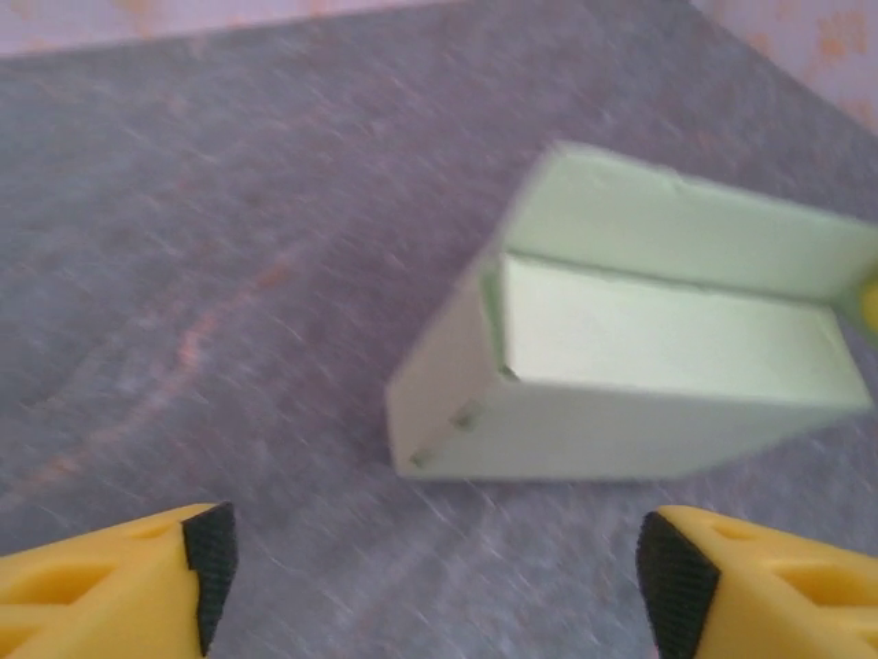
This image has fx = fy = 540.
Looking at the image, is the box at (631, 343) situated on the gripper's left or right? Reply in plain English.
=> Pretty sure it's right.
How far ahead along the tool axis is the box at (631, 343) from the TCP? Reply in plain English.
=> 7.6 cm or so.
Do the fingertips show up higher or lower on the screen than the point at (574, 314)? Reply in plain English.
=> In the picture, the fingertips appear lower than the point at (574, 314).
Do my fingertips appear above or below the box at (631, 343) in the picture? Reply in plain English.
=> The fingertips appear below the box at (631, 343) in the picture.
